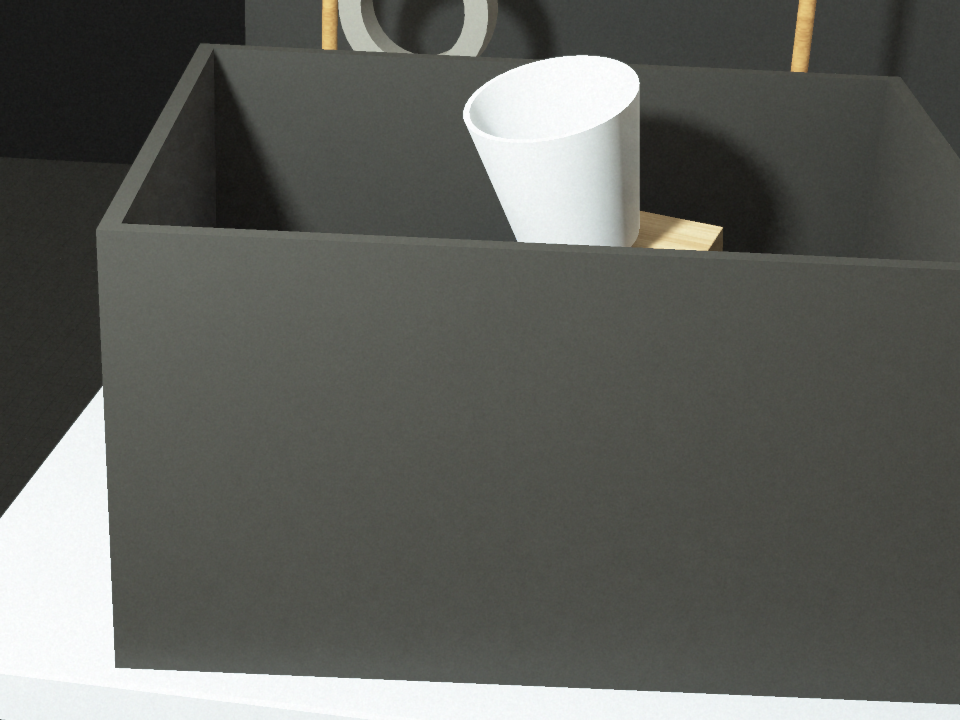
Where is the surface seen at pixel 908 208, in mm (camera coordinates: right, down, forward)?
(229, -81, 977)

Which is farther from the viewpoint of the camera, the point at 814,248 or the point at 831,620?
the point at 814,248

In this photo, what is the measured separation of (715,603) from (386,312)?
8.19 inches

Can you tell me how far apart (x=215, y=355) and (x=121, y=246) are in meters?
0.062

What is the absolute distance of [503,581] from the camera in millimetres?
840

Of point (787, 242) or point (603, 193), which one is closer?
point (603, 193)

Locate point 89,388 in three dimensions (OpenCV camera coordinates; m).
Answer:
(-0.693, 0.051, 3.249)

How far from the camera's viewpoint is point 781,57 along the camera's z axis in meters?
1.386

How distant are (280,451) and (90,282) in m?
2.964

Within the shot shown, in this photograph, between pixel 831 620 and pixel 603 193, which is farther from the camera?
pixel 603 193

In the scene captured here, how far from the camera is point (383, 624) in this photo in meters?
0.850

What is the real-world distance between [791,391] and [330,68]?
372 millimetres

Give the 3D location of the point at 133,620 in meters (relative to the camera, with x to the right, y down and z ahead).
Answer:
(-0.161, 0.121, 0.850)

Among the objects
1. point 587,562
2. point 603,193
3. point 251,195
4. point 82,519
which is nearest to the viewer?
point 587,562

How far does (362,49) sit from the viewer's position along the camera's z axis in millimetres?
1286

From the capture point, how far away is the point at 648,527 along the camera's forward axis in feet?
2.715

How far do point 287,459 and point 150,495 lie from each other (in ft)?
0.214

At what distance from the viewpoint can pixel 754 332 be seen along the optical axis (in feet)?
2.581

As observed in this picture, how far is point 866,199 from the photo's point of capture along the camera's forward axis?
106.9cm

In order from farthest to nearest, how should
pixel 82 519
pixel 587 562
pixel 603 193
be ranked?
pixel 82 519
pixel 603 193
pixel 587 562

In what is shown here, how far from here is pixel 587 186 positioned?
2.958 feet

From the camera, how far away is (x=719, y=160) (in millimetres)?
1059

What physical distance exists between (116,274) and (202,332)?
44mm
